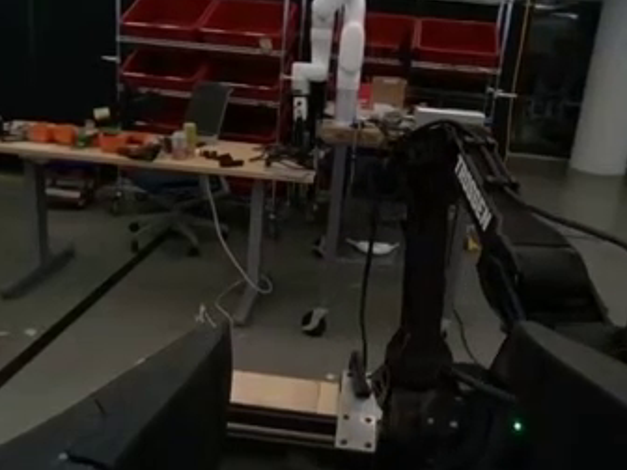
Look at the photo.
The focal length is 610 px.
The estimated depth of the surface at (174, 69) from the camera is 4.779 metres.
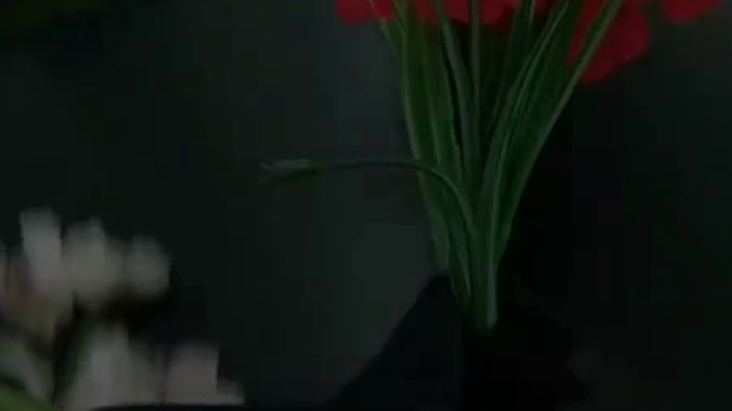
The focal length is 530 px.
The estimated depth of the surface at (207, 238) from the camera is 0.188 metres.
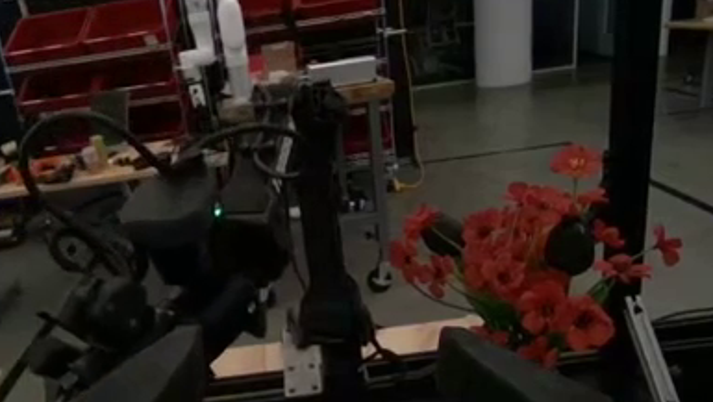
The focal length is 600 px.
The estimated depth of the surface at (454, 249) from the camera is 0.500 metres.
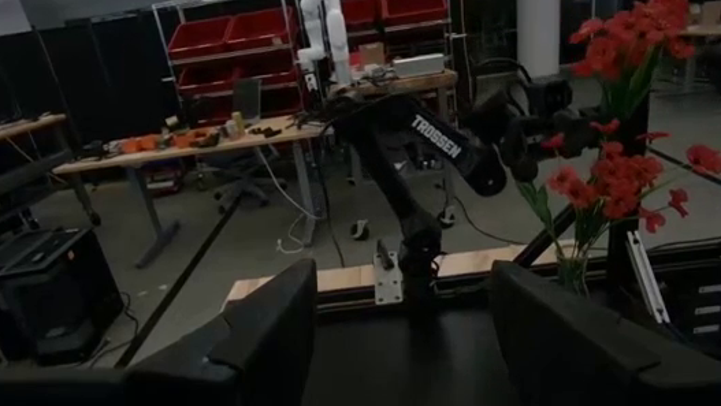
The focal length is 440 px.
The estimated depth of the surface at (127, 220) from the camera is 4.221 metres.
